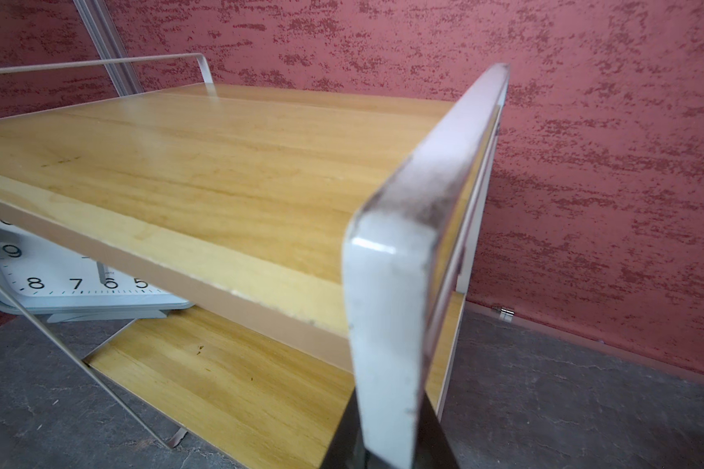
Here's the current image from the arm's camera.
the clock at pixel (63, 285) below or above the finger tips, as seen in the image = Above
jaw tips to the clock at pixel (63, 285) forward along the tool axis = 13.1 cm
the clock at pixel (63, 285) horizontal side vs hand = Left
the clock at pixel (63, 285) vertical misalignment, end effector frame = 4.9 cm down
